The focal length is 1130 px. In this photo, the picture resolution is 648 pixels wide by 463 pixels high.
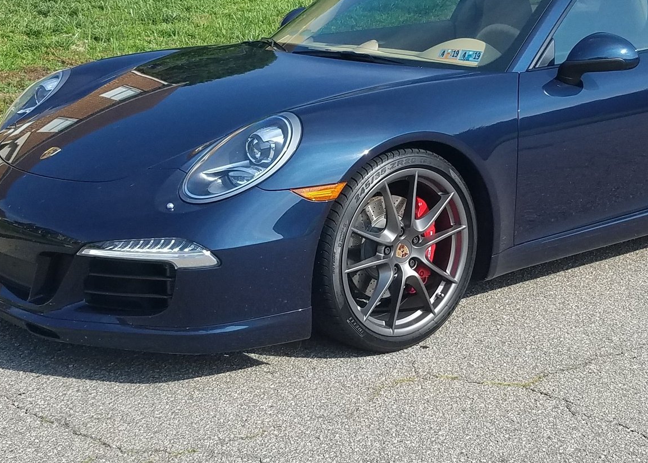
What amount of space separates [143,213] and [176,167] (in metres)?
0.21

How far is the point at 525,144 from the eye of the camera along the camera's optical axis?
4.20m

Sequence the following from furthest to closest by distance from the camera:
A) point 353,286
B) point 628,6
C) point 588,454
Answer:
point 628,6 → point 353,286 → point 588,454

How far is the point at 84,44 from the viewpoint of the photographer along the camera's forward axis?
850cm

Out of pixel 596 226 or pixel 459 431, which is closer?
pixel 459 431

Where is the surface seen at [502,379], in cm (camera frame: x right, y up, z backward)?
(60, -50, -384)

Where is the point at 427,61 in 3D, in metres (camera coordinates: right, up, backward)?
(0.41, 0.67, -4.45)

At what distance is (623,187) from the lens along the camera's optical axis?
457 cm

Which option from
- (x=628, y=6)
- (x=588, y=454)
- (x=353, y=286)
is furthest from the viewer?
(x=628, y=6)

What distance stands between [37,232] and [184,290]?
0.53m

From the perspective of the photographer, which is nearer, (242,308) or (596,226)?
(242,308)

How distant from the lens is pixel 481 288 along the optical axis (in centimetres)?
473

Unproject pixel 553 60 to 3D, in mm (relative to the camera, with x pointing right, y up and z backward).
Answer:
(903, 675, -4399)

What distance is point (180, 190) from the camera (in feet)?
12.1

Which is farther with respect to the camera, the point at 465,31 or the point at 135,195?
the point at 465,31

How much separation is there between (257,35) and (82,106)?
15.5ft

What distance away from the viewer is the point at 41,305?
373 centimetres

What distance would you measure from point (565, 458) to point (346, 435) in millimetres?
656

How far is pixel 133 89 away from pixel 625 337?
2119 millimetres

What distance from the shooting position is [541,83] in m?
4.30

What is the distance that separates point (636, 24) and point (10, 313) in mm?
2773

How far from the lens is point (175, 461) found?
10.9ft

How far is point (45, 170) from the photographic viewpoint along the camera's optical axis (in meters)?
3.96
